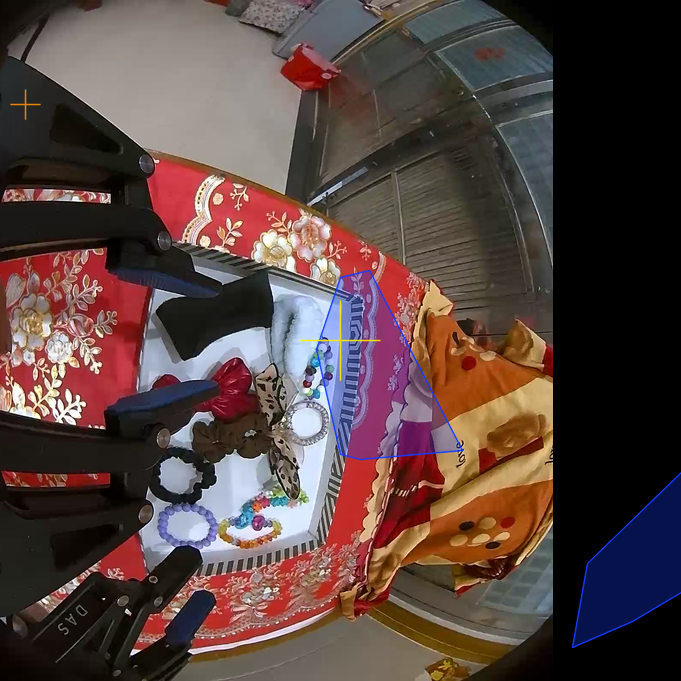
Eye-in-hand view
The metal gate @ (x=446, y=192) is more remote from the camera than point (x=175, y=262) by 54.9 cm.
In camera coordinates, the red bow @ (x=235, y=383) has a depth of 22.3 cm.
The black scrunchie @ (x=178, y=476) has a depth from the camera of 21.8 cm.
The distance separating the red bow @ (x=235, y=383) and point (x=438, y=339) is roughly 39.5 cm.
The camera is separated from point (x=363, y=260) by 34.5 cm.
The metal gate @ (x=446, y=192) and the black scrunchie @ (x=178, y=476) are 100.0 cm apart.
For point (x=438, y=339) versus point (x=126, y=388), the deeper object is point (x=438, y=339).
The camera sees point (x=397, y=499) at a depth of 37.2 cm.
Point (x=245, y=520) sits 24.6 cm from the camera.
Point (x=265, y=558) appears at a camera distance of 23.1 cm.
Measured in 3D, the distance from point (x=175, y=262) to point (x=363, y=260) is 31.5 cm.
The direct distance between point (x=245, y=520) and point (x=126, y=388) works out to 19.6 cm.
